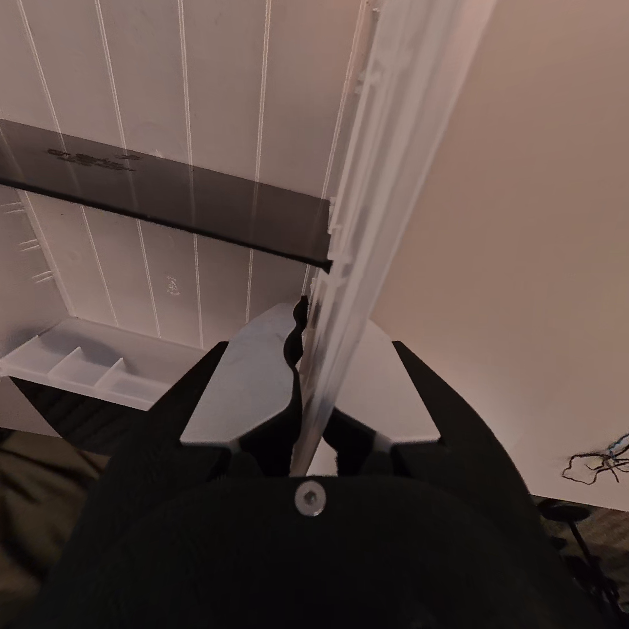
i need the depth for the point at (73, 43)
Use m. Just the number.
0.117
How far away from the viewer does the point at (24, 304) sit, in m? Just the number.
0.174
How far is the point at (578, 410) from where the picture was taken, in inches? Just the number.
8.0
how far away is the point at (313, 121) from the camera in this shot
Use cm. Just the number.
12.0
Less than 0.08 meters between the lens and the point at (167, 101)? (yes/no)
no
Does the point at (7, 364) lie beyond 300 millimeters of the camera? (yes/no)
no
